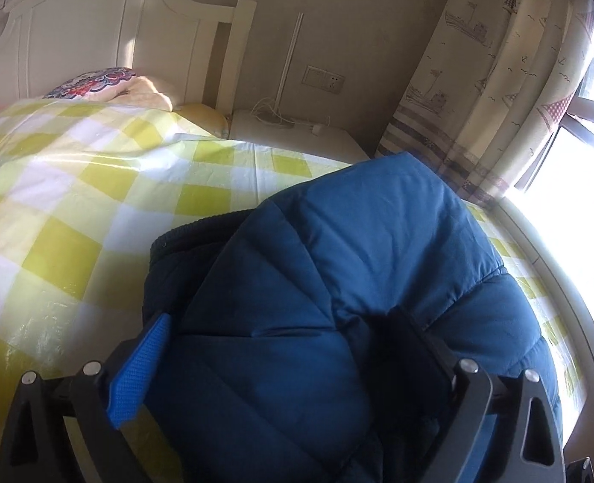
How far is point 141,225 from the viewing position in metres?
0.214

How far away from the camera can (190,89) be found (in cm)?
85.1

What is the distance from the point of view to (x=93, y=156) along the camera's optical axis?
207 millimetres

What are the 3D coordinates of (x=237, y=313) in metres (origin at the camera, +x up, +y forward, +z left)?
(-0.027, 0.095, 0.022)

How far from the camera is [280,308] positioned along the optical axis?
0.098m

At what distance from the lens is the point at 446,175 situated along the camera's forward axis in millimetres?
760

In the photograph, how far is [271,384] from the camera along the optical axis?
0.081 m

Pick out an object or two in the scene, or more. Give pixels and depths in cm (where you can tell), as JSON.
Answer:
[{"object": "blue quilted jacket", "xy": [349, 267], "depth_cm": 11.5}, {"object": "curtain", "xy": [494, 66]}, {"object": "white headboard", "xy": [109, 32]}, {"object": "bedside table", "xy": [302, 134], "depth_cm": 91.0}, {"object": "yellow-and-white checked bedspread", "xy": [67, 216], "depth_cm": 15.7}, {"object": "bright window", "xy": [588, 173]}]

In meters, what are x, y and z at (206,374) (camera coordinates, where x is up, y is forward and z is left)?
(-0.049, 0.083, 0.032)

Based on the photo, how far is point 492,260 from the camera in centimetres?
14.1

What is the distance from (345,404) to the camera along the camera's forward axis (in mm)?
85

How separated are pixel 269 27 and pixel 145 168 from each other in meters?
0.881

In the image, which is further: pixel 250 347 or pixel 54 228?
pixel 54 228

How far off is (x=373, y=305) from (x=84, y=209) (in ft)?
0.777

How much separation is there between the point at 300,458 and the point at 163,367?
63mm

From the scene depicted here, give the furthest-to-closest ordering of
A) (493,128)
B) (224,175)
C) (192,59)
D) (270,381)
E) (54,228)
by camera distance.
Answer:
(192,59) > (493,128) > (224,175) > (54,228) > (270,381)

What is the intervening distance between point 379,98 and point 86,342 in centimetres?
127.9

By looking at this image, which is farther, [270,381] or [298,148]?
[298,148]
